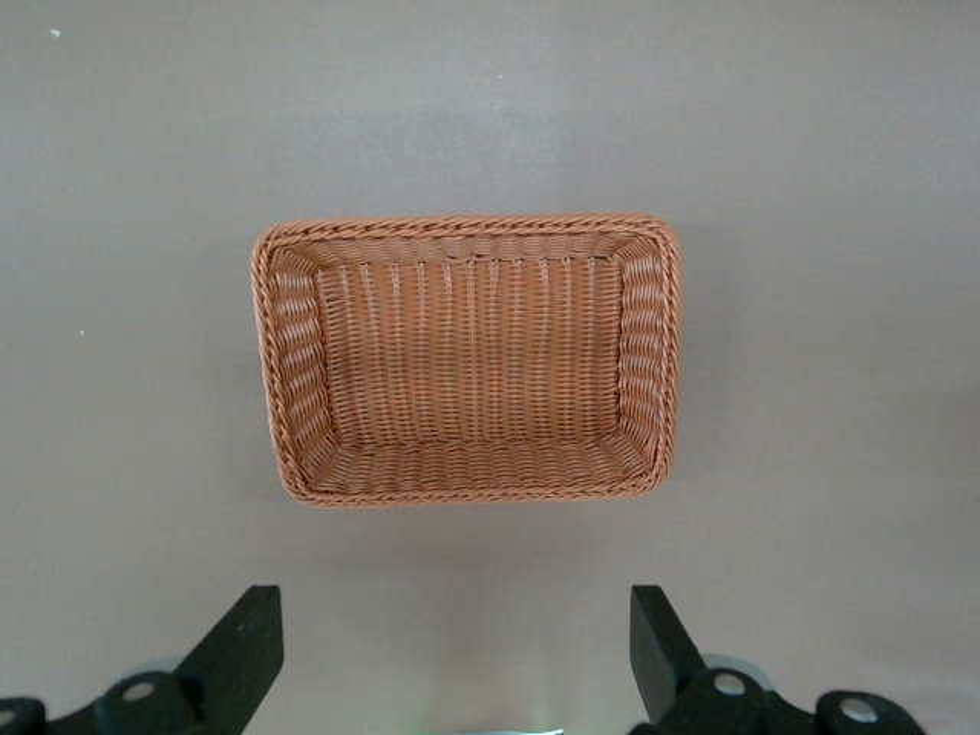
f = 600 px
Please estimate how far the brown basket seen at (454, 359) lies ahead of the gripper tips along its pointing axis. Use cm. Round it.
That'd be 39 cm.
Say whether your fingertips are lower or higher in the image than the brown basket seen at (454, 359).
The fingertips are lower in the image.
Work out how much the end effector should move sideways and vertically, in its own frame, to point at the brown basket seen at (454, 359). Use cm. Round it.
It's 3 cm to the left and 4 cm up.
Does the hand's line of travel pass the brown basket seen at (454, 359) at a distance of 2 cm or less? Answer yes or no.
no
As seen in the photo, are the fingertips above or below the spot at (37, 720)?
The fingertips appear above the spot at (37, 720) in the photo.
